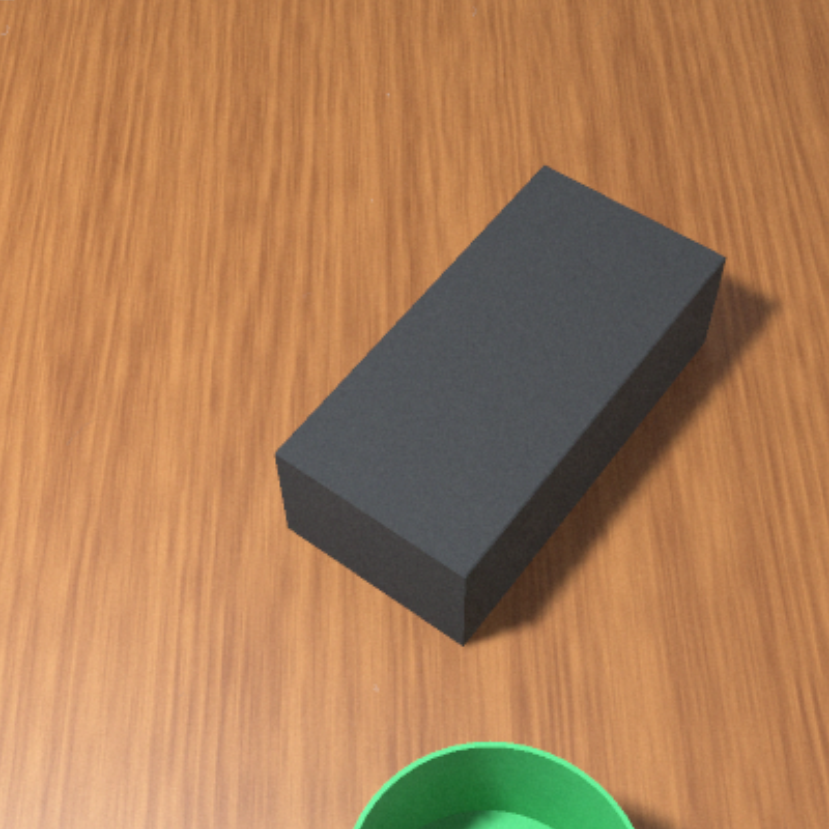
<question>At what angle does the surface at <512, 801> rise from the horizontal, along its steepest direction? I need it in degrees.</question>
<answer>Roughly 88 degrees.</answer>
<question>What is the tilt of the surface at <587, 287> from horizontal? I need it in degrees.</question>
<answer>Roughly 0 degrees.</answer>
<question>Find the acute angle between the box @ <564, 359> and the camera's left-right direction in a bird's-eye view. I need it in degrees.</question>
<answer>Roughly 53 degrees.</answer>
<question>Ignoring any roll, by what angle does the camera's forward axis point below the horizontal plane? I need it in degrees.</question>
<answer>Roughly 56 degrees.</answer>
